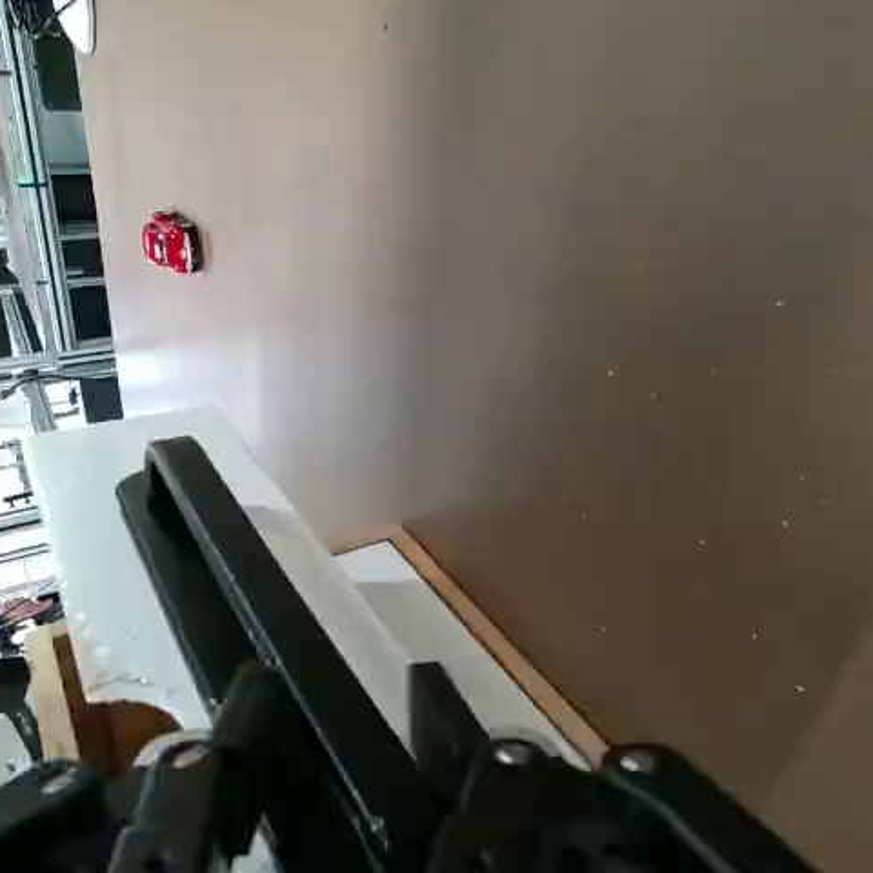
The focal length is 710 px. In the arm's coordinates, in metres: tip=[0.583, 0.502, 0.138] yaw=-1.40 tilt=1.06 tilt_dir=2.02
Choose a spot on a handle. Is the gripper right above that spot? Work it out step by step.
Handle: pixel (270, 637)
Going straight down, the gripper lands at: (747, 530)
Error right in the picture ≈ -0.010 m
Error up in the picture ≈ 0.012 m (as if seen from straight overhead; perspective puts the point's pixel below the landing spot)
Picture right, in the arm's axes = (cos(yaw), sin(yaw)) = (cos(-1.40), sin(-1.40)) = (0.170, -0.985)
Picture up, in the arm's axes = (-sin(yaw), cos(yaw)) = (0.985, 0.170)
Move = error right × picture right + error up × picture up = -0.010 × (0.170, -0.985) + 0.012 × (0.985, 0.170) = (0.010, 0.012) m
Goal = tip + move = (0.583, 0.502) + (0.010, 0.012) = (0.593, 0.514) m
Distance to move = √(0.010² + 0.012²) = 0.016 m
Lined up (within 0.02 m)? 0.016 < 0.02, so yes
